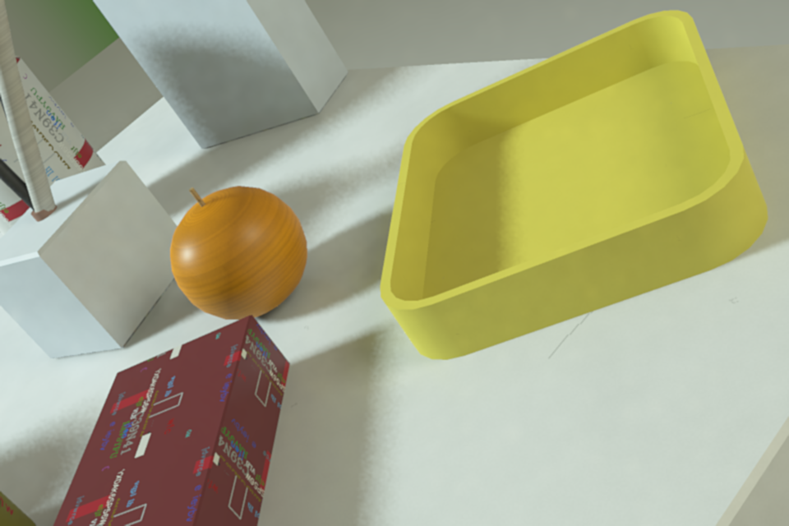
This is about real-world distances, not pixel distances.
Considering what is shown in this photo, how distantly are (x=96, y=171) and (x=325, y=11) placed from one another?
9.792 feet

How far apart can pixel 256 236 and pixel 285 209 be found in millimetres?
26

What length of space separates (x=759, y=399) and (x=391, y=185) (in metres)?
0.28

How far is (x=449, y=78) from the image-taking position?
0.61 metres

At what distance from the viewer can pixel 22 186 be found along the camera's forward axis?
544 millimetres

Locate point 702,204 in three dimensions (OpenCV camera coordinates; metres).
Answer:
(0.105, -0.020, 0.335)

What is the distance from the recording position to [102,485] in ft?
1.25

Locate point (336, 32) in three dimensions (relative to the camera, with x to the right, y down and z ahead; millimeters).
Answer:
(-188, -747, 3176)

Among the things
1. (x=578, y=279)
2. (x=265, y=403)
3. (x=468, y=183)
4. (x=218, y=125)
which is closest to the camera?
(x=578, y=279)

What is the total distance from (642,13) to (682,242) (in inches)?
75.58

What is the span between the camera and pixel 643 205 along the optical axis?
39.5 centimetres

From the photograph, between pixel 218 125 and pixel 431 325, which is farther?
pixel 218 125

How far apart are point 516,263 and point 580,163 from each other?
66 mm

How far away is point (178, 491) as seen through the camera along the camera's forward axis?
0.35m

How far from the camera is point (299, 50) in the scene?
66.5cm

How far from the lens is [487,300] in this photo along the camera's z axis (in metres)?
0.37

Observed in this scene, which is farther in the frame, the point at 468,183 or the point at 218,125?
the point at 218,125

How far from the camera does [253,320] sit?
0.43 meters

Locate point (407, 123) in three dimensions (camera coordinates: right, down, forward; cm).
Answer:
(0.8, -8.3, 58.6)

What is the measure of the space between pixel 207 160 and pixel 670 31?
372mm

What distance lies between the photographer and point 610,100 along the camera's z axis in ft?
1.56

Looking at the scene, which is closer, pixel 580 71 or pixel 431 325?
pixel 431 325

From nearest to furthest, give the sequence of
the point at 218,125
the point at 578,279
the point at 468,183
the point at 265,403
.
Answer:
the point at 578,279, the point at 265,403, the point at 468,183, the point at 218,125
